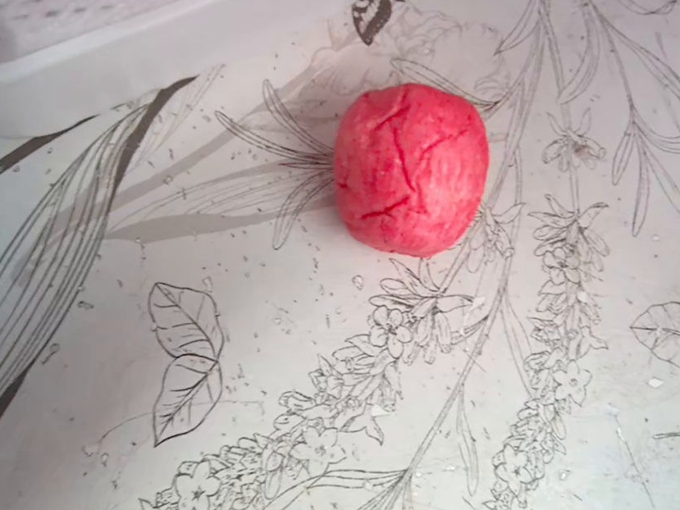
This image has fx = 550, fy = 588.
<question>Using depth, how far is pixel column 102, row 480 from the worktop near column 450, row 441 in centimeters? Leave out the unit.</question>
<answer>15.1</answer>
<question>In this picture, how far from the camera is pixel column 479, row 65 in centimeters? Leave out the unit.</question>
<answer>31.6</answer>
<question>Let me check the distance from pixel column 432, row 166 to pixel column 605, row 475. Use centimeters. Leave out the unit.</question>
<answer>16.9</answer>
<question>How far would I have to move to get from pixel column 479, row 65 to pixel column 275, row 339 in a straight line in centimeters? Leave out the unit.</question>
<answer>18.6</answer>
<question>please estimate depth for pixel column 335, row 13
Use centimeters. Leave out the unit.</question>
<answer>30.1</answer>
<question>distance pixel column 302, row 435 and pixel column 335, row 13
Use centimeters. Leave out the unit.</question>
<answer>20.5</answer>
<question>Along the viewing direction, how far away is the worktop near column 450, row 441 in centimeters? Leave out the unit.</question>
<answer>25.3</answer>
